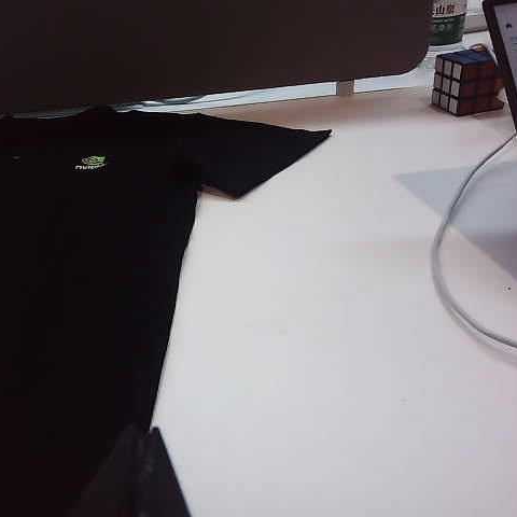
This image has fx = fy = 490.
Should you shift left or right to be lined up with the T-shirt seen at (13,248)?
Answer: It's left for the T-shirt seen at (13,248).
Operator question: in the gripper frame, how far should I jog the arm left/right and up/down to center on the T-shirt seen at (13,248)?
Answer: It's 15.3 centimetres to the left and 13.7 centimetres down.
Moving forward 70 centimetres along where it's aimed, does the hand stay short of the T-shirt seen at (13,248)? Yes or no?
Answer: no
